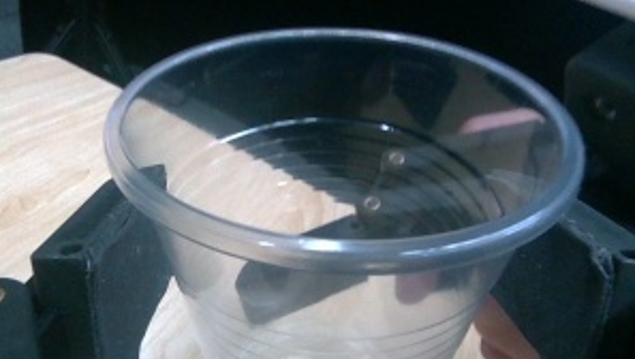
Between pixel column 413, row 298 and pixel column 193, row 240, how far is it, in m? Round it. 0.03
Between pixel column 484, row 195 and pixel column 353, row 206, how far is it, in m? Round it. 0.04
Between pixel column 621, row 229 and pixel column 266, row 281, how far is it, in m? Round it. 0.06
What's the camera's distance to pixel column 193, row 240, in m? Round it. 0.06
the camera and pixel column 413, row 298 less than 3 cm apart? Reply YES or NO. NO
